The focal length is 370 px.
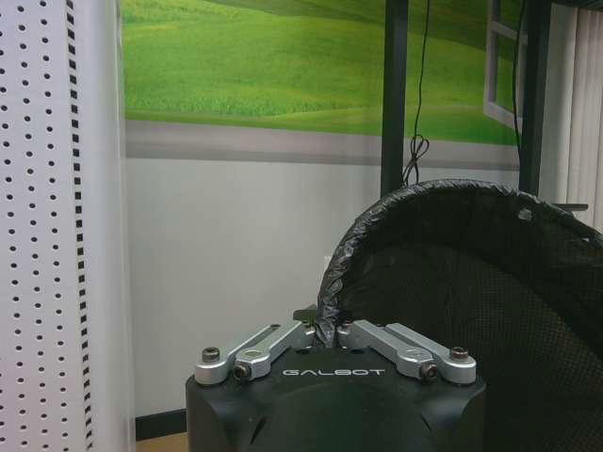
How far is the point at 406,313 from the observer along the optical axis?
0.268 metres

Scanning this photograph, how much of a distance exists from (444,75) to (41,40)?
3.532ft

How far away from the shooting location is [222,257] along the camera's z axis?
3.085ft

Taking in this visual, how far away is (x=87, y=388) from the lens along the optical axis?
15.00 inches

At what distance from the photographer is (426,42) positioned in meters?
1.089

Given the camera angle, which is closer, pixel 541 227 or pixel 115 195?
pixel 541 227

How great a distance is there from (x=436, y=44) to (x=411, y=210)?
1.070m

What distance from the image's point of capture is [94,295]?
37.8 centimetres

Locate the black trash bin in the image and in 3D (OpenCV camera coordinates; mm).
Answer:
(471, 312), at (124, 59, 271)

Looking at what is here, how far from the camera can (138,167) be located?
0.850 metres

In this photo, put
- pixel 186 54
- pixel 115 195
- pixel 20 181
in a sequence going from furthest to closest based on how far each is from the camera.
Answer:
pixel 186 54, pixel 115 195, pixel 20 181

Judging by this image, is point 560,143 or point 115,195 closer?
point 115,195

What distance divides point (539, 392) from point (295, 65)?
2.978ft

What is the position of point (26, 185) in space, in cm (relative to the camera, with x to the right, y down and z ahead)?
(-25.7, -4.3, 34.1)

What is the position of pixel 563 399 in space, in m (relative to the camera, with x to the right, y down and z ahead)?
(0.174, 0.112, 0.245)

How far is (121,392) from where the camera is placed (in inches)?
16.35

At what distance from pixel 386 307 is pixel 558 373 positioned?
4.81 inches

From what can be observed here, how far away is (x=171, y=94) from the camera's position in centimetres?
86.0
